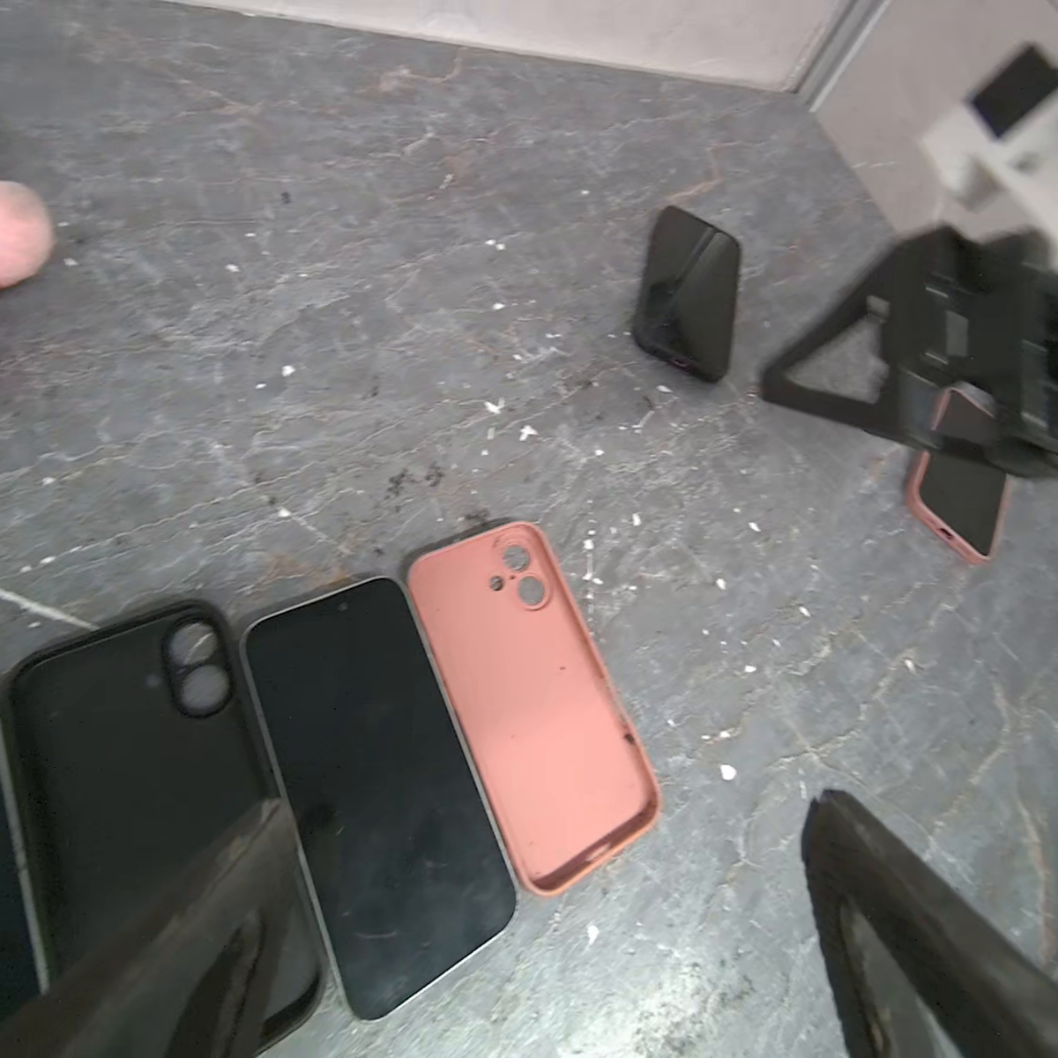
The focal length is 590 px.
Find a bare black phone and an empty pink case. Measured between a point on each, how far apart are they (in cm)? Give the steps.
Bare black phone: at (374, 786), depth ≈ 24.4 cm
Empty pink case: at (529, 706), depth ≈ 28.1 cm
Gap in the image plane ≈ 6.5 cm
Depth gap = 28.1 - 24.4 = 3.7 cm
Straight-line distance = sqrt(gap in the image plane^2 + depth gap^2) = sqrt(6.5^2 + 3.7^2) = 7.5 cm
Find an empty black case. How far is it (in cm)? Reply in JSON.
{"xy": [138, 751], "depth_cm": 22.3}
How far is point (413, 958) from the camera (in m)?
0.223
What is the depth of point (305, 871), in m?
0.224
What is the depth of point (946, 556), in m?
0.432
